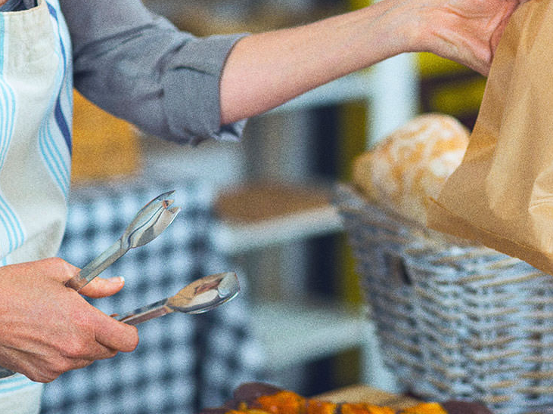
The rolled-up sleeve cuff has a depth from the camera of one hundred fifty-five centimetres.
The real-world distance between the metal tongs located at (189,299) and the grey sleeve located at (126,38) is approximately forty-two centimetres.
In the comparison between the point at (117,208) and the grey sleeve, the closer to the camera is the grey sleeve.
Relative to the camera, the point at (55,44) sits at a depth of one hundred forty-eight centimetres.
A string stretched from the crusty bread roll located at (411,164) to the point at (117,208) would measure ninety centimetres.
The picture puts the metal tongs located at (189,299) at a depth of one hundred twenty-four centimetres.
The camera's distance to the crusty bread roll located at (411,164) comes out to one hundred sixty-three centimetres.
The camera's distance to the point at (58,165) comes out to one hundred fifty-five centimetres.
